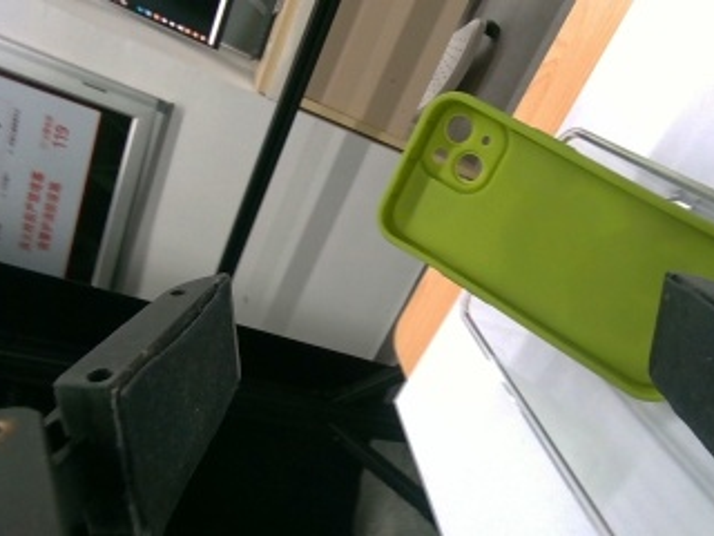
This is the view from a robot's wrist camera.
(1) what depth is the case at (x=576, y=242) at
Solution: 20.3 cm
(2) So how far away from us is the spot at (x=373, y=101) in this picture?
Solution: 132.3 cm
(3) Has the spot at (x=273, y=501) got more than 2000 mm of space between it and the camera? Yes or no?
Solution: no
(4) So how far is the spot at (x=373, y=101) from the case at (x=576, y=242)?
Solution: 120.5 cm
